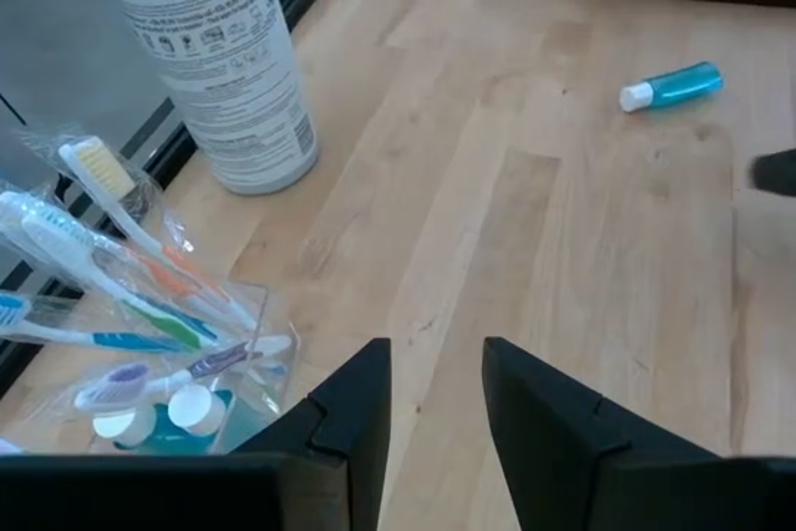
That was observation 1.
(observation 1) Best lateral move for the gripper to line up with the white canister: left.
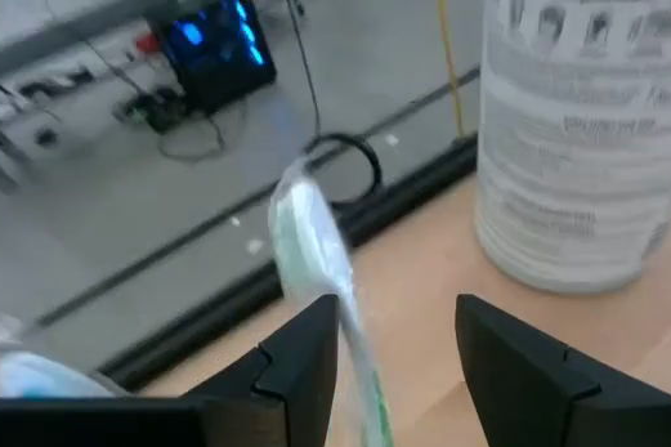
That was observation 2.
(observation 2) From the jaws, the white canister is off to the right as seen in the photo.
